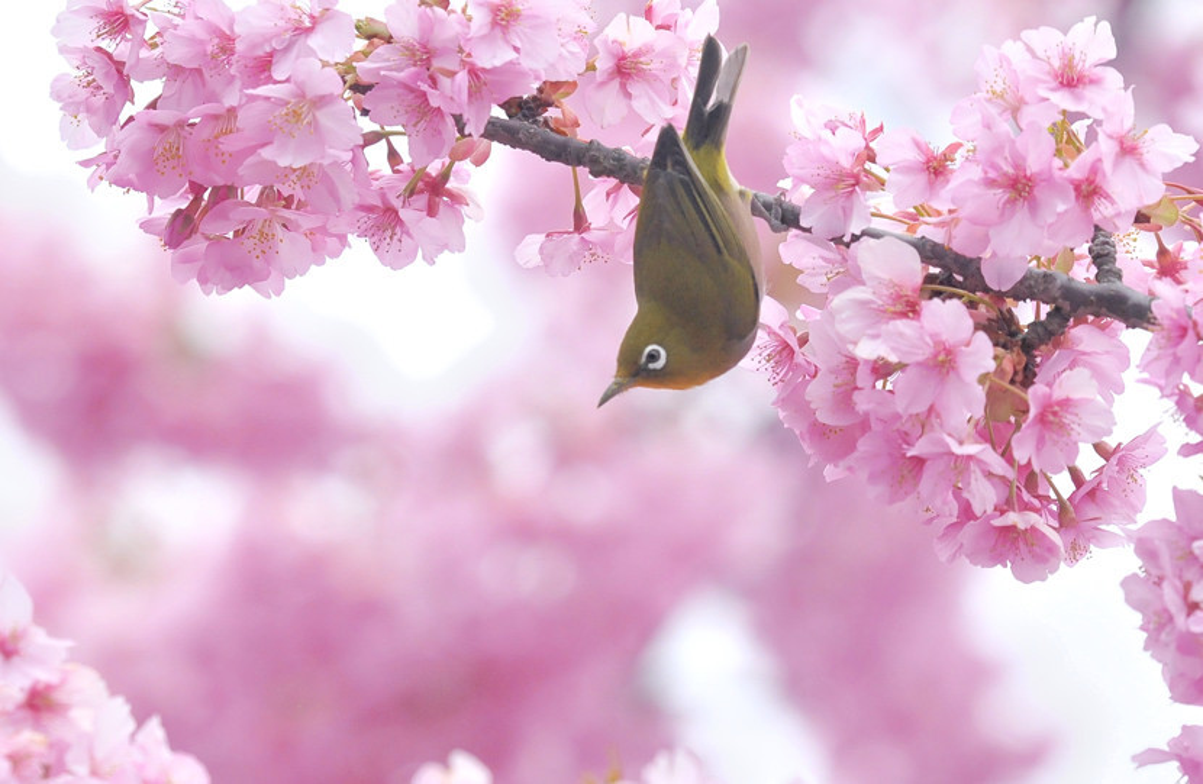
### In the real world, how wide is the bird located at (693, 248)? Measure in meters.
0.032 m

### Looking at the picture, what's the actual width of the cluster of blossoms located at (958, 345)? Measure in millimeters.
114 mm

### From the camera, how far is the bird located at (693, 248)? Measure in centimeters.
44.2 cm

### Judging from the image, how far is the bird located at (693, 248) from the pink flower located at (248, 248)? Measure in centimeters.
13.1 cm

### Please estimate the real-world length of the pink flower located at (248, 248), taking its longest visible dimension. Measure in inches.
1.8 in

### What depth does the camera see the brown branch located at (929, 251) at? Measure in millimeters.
457 mm

